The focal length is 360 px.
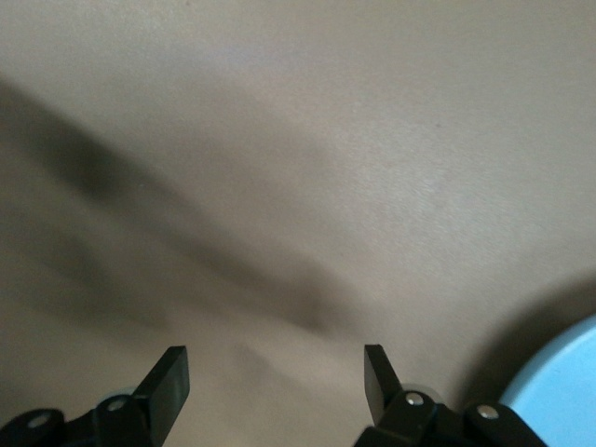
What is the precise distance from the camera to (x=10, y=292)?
0.186 meters

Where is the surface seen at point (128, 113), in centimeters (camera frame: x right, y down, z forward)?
(-8.2, -5.3, 17.1)

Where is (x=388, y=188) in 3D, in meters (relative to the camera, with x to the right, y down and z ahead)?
(0.043, -0.018, 0.175)

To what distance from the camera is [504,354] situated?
0.615ft

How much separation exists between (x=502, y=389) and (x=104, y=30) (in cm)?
26.7

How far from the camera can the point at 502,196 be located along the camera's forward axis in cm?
17.6

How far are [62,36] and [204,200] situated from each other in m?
0.099

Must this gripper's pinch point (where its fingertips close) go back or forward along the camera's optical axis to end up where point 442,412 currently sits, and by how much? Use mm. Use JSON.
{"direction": "back", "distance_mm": 55}

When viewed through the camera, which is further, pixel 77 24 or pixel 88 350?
pixel 88 350

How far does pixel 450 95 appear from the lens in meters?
0.168

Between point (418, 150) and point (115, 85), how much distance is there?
14.7cm

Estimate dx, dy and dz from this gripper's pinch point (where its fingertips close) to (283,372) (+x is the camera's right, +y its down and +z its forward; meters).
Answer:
(0.002, 0.019, 0.028)

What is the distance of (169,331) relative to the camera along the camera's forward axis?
0.188m

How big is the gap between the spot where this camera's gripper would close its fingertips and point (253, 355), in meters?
0.031

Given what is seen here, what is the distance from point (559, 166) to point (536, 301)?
0.068 meters

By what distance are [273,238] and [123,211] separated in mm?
76

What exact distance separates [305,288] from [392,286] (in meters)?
0.044

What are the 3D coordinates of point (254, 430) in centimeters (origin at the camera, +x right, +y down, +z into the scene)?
(-2.5, 11.3, 19.7)

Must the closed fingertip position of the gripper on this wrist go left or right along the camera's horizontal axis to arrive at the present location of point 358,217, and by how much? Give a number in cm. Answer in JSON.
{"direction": "right", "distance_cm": 3.9}

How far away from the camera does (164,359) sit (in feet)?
0.452

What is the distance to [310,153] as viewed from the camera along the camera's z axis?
173 millimetres

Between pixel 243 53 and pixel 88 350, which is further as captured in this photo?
pixel 88 350

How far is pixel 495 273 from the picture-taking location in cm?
18.1

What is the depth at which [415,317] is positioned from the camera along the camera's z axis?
0.185 metres
